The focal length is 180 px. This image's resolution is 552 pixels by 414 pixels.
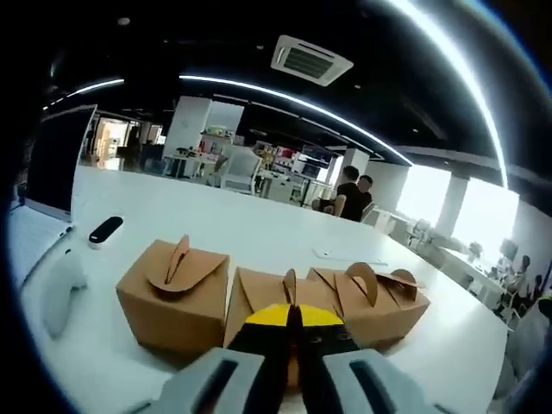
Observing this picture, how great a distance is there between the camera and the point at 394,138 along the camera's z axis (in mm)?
3718

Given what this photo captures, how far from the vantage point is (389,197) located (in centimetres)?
496.3

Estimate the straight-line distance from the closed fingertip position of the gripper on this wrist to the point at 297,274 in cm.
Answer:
24.9

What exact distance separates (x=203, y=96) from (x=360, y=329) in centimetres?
535.2

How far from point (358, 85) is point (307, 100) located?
144.9cm

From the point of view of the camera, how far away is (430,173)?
3718mm

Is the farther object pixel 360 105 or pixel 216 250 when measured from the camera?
pixel 360 105

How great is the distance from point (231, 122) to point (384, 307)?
404.0 cm

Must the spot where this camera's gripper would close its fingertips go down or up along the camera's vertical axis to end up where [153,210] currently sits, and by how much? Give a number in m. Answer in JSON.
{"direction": "up", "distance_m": 0.083}

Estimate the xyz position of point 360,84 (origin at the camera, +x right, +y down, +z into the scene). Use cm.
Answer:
(110.7, -212.8, 209.4)

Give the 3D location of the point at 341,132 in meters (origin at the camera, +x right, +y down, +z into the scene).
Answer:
(1.547, -2.603, 4.733)

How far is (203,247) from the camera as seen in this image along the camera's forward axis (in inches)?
13.67

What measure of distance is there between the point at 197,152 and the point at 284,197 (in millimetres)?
1882

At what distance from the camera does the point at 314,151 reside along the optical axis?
3122 mm

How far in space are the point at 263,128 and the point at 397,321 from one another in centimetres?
597.8

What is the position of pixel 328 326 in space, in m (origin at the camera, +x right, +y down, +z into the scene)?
(0.020, 0.054, 0.081)

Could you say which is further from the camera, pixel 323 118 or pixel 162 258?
pixel 323 118

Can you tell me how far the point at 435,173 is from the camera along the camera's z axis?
3.585 m

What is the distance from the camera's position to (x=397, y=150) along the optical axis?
4.091 metres

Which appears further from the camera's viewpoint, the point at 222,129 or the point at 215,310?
the point at 222,129

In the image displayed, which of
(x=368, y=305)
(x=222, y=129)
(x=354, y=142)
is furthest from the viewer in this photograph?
(x=354, y=142)

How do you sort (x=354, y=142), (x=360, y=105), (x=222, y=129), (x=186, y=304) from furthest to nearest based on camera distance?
(x=354, y=142) → (x=222, y=129) → (x=360, y=105) → (x=186, y=304)

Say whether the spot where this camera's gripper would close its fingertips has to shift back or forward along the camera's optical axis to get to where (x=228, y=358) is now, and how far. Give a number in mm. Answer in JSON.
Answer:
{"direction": "back", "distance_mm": 73}

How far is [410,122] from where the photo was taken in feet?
8.368

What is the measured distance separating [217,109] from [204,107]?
92.6 cm

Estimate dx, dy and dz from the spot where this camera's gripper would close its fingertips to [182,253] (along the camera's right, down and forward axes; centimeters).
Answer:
(-9.8, -2.1, 2.5)

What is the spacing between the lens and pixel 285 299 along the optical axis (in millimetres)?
133
